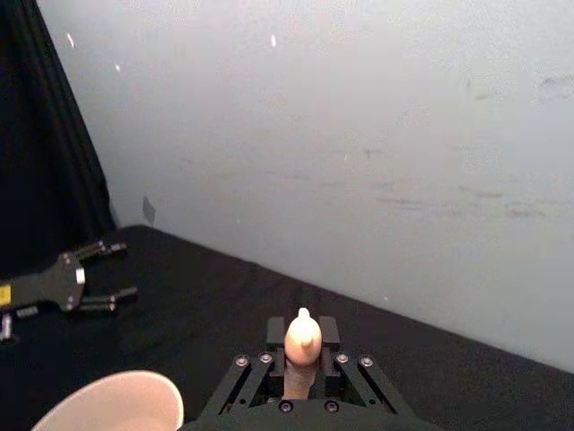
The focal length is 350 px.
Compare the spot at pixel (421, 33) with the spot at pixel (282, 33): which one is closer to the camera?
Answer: the spot at pixel (421, 33)
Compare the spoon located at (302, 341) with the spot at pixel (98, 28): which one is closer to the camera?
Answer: the spoon located at (302, 341)
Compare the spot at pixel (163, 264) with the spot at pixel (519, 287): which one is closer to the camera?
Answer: the spot at pixel (519, 287)
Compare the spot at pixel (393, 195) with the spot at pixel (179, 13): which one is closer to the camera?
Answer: the spot at pixel (393, 195)
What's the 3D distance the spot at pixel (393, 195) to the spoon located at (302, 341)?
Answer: 31.6 centimetres
